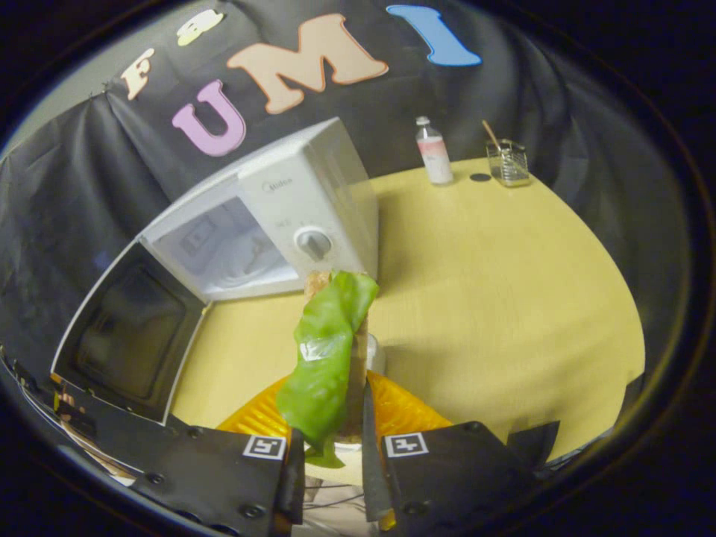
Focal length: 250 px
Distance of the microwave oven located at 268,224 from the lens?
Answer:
26.1 cm
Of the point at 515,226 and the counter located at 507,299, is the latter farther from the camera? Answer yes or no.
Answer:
no
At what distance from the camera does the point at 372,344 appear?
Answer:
22.4 cm
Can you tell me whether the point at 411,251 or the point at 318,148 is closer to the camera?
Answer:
the point at 318,148
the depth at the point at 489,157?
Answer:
44.6 cm
